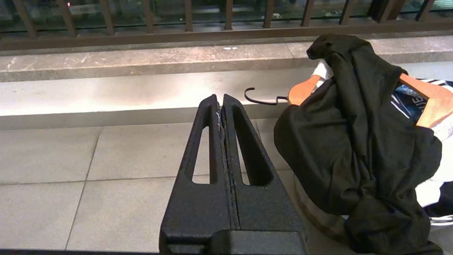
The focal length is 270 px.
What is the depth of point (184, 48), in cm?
89.5
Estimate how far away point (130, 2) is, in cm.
84.2
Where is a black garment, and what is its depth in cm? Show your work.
Position in the image: (360, 155)
Edge pixels: (303, 187), (419, 126)
Span in the image = sqrt((419 - 303)^2 + (187 - 126)^2) = 131 px
Real span: about 24.1 cm
Depth = focal length * real span / span in the image = 270 * 24.1 / 131 = 49.7 cm
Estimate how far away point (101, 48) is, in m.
0.890
